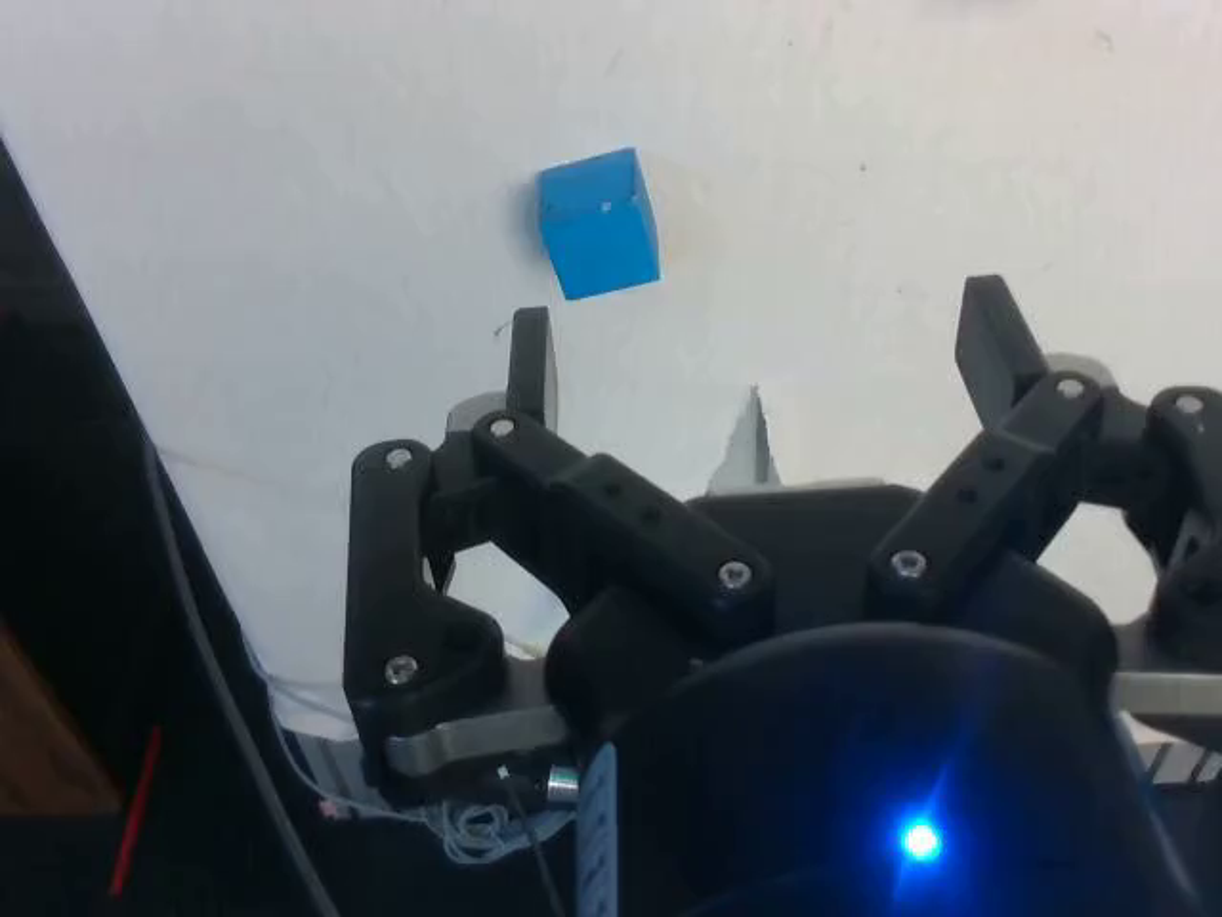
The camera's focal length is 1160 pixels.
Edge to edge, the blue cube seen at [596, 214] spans 5.4 centimeters.
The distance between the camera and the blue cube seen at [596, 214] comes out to 55.2 centimeters.
